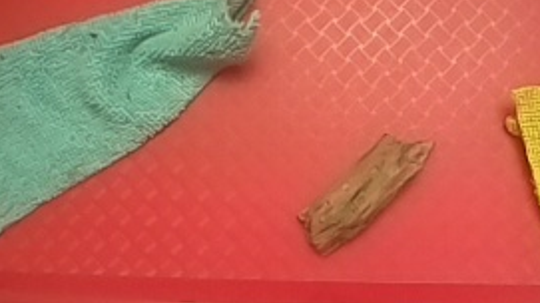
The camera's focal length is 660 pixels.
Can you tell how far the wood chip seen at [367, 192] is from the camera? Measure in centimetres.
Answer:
28.4 centimetres
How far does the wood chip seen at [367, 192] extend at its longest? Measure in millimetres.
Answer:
65 millimetres
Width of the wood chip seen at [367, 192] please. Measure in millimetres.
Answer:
23 millimetres
